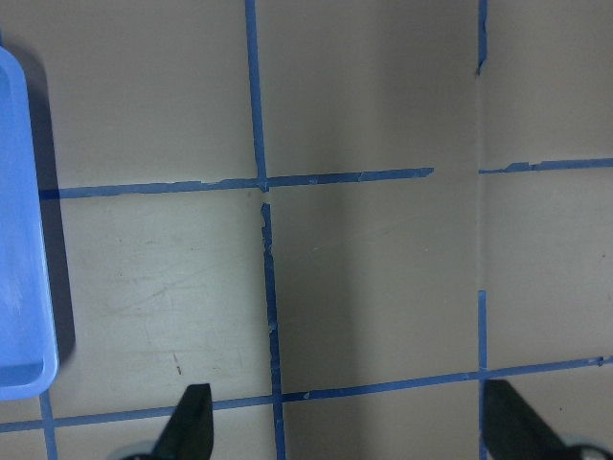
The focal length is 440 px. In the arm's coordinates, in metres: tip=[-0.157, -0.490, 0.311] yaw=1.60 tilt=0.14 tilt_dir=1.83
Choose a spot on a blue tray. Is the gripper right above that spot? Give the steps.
Blue tray: at (29, 347)
Spot straight below the gripper: (284, 262)
Error right in the picture ~ -0.260 m
Error up in the picture ~ -0.075 m
Picture right, in the arm's axes = (cos(yaw), sin(yaw)) = (cos(1.60), sin(1.60)) = (-0.029, 1.000)
Picture up, in the arm's axes = (-sin(yaw), cos(yaw)) = (-1.000, -0.029)
Move = error right * picture right + error up * picture up = -0.260 * (-0.029, 1.000) + (-0.075) * (-1.000, -0.029) = (0.083, -0.258) m
Goal = tip + move = (-0.157, -0.490) + (0.083, -0.258) = (-0.074, -0.748) m
Length of the move = sqrt(0.083**2 + (-0.258)**2) = 0.271 m
Lined up (within 0.02 m)? 0.271 >= 0.02, so no
